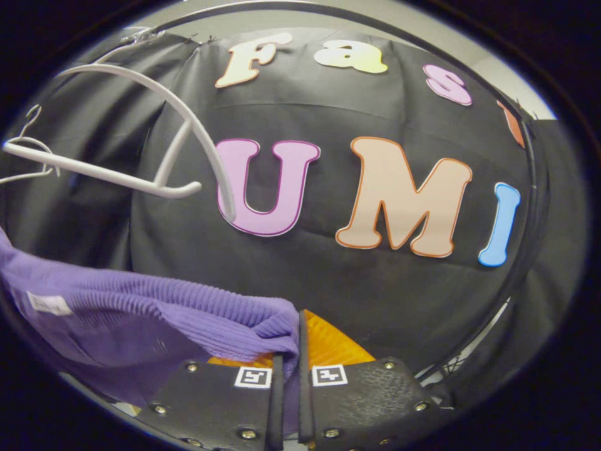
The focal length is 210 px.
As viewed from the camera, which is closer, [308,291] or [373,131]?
[373,131]

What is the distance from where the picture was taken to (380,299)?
0.468 metres

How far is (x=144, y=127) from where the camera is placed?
44.7cm

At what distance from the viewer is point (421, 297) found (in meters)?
0.459

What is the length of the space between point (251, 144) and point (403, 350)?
85.6 centimetres

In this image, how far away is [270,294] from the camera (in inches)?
19.76

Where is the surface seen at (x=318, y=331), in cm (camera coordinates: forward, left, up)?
(10.5, -1.2, -7.2)

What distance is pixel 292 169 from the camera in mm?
469

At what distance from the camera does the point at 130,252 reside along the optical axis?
52.2 centimetres

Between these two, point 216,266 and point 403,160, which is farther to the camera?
point 216,266

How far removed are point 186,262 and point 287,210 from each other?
0.345 m

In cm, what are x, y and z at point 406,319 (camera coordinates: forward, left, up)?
(46.6, -31.7, -30.7)

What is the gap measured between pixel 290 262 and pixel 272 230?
10.0 cm

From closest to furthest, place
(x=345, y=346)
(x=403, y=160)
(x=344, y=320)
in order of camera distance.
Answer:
(x=345, y=346) < (x=403, y=160) < (x=344, y=320)

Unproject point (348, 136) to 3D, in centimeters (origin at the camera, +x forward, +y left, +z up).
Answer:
(43.0, -11.8, 24.2)

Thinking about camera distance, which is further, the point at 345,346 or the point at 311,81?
the point at 311,81

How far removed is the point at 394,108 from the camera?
0.402 metres

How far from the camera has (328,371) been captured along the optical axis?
0.195ft

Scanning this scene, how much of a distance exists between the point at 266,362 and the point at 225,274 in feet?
1.575

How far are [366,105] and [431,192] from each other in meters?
0.300

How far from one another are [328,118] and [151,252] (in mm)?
696

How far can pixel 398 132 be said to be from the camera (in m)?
0.407

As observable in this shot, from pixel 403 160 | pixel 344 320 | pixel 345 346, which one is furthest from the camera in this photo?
pixel 344 320
